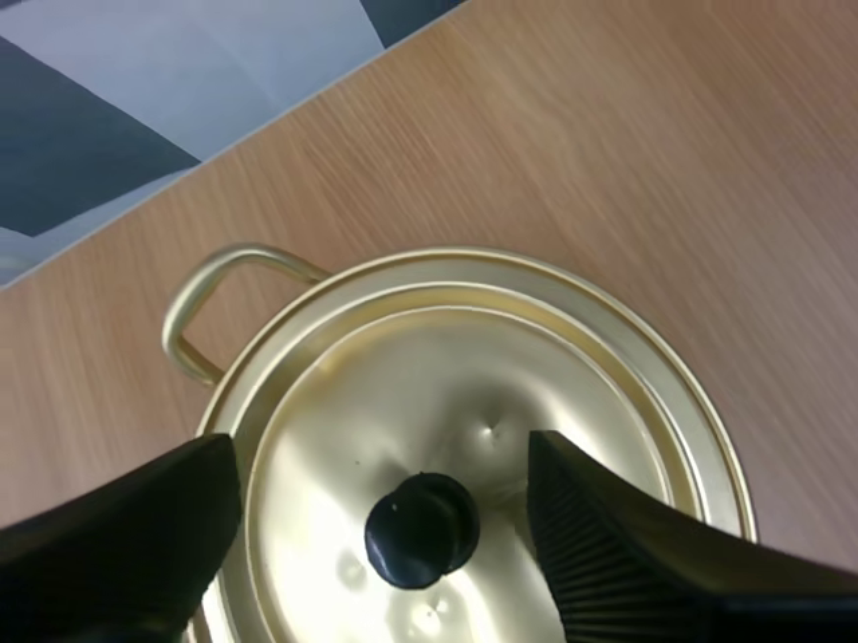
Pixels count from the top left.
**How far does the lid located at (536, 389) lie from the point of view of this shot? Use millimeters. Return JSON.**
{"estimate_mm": 165}

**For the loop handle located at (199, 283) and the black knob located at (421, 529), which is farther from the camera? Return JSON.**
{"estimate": "loop handle"}

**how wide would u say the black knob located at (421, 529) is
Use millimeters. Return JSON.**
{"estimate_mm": 30}

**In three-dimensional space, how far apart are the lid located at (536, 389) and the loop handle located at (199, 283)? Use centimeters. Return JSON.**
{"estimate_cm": 19.8}

